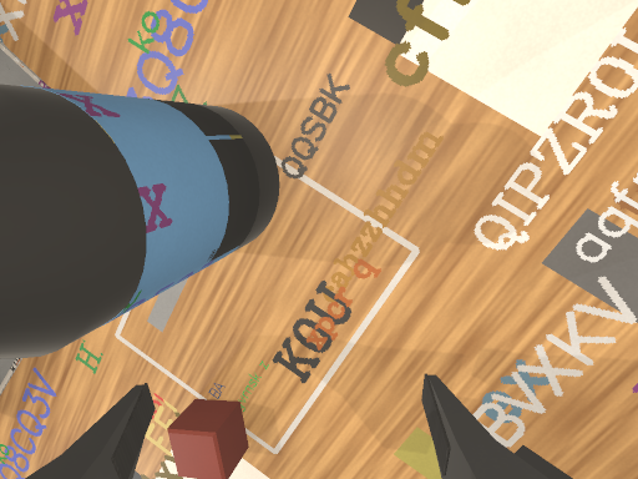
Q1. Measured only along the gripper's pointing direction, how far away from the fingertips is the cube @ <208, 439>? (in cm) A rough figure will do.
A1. 1

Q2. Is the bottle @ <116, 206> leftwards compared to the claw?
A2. Yes

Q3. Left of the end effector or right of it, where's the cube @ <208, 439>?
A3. left

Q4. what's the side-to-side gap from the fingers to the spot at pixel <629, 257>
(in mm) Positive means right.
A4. +88

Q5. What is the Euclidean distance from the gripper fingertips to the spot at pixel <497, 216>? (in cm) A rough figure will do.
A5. 7

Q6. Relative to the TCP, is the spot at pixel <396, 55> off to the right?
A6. Yes

